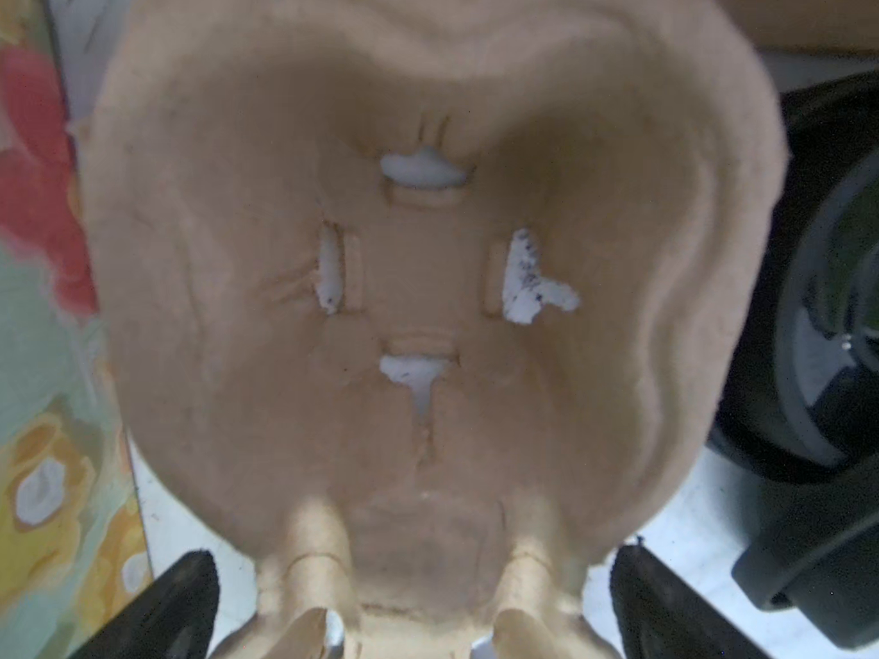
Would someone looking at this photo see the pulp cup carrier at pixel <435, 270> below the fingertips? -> No.
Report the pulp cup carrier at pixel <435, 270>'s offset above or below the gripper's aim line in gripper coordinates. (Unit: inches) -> The gripper should go 1.9 inches up.
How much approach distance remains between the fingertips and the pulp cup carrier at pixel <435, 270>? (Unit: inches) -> 1.8 inches from the fingertips.
